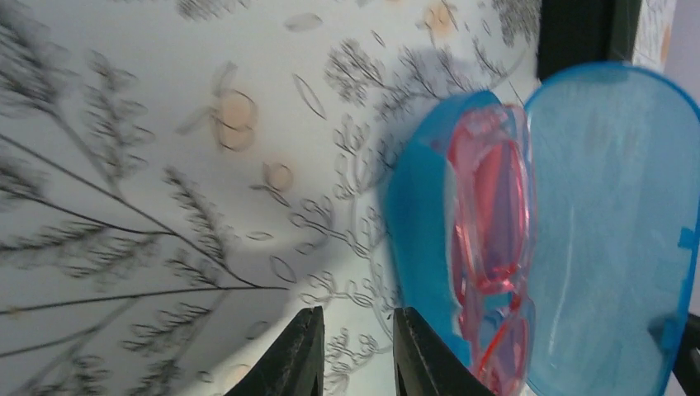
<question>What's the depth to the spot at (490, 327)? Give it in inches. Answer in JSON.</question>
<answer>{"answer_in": 4.8}</answer>
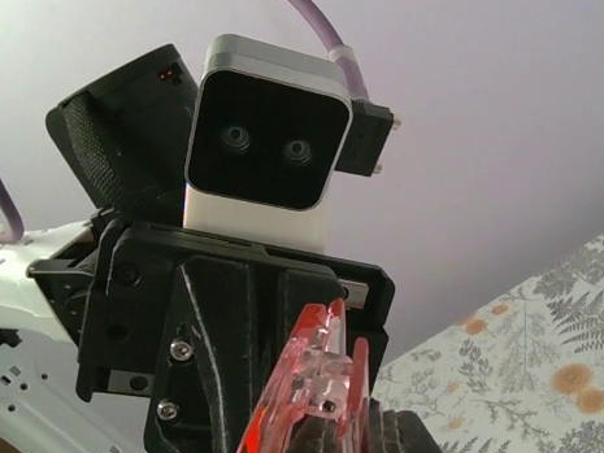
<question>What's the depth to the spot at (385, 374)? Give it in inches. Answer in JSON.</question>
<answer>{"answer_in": 29.0}</answer>
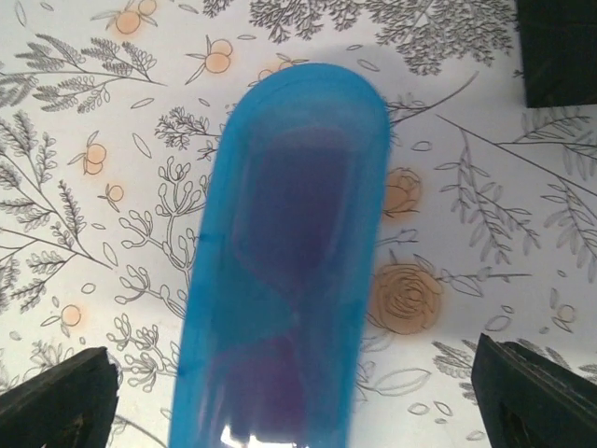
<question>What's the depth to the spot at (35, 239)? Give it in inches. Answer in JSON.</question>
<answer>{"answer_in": 6.8}</answer>
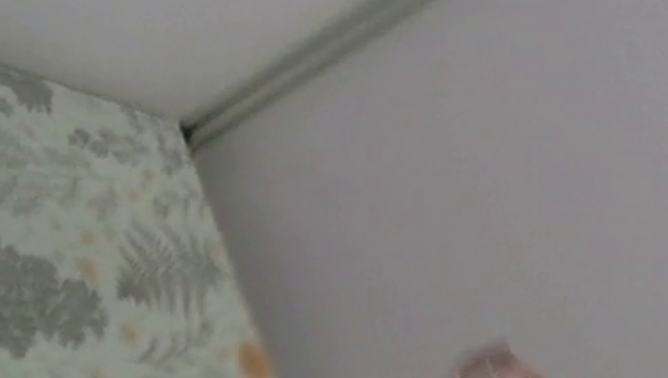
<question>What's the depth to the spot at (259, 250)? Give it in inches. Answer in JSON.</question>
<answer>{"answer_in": 32.1}</answer>
